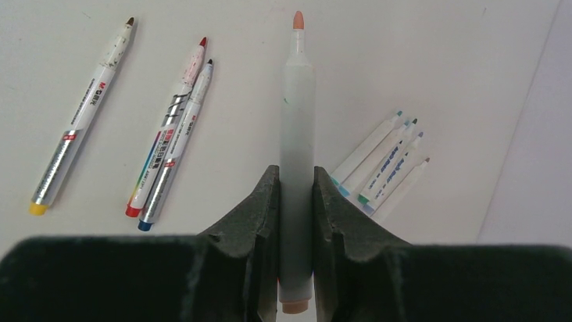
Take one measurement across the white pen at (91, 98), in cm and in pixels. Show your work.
Physical size ≈ 13.5 cm
Edge pixels: (35, 214), (131, 17)
Size in the image = √((131 - 35)² + (214 - 17)²) = 219 px
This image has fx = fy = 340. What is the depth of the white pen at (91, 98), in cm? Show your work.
Depth = focal length × physical size / size in the image = 340 × 13.5 / 219 = 21.0 cm
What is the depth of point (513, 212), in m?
0.513
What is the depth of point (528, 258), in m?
0.033
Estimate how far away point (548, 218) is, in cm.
47.7
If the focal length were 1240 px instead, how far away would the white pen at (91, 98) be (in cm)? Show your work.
Depth = focal length × physical size / size in the image = 1240 × 13.5 / 219 = 76.4 cm
